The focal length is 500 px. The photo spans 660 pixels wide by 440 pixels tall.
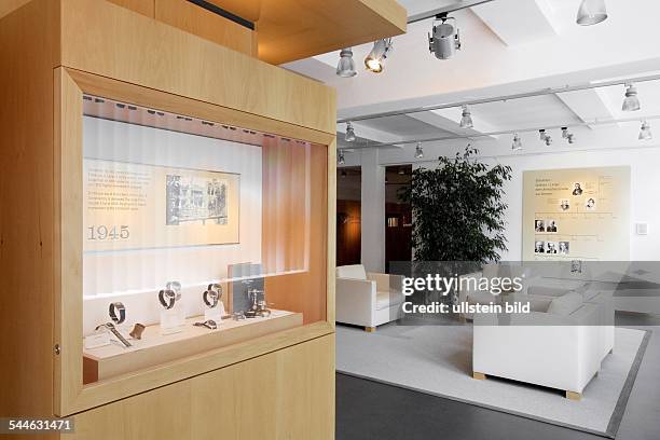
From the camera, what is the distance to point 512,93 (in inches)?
178

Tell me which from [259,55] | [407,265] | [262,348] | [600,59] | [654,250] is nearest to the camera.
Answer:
[262,348]

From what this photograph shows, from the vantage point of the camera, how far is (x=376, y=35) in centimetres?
181

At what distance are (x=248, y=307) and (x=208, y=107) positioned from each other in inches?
27.9

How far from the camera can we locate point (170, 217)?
1.52m

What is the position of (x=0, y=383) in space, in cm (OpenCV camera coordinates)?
(-89, 44, 134)

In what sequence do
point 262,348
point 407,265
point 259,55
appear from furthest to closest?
1. point 407,265
2. point 259,55
3. point 262,348

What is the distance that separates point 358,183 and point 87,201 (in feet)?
39.0

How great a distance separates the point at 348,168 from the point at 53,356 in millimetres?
10053

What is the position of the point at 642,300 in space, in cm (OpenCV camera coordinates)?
(481, 124, 767)

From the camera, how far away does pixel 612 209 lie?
7.67m

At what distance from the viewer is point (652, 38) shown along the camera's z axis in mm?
3518

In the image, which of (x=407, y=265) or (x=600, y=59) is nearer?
(x=600, y=59)

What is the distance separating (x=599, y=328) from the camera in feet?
15.6

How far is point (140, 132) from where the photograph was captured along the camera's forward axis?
1.41m

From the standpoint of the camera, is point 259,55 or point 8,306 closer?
point 8,306

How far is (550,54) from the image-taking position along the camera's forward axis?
3.93 meters

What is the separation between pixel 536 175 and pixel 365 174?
3.21m

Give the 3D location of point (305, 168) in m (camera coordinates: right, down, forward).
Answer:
(-0.10, -0.20, 1.96)

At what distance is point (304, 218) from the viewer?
1.97 meters

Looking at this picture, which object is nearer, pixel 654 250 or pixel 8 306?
pixel 8 306

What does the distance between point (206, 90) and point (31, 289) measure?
706 mm

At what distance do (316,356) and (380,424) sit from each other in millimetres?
1912
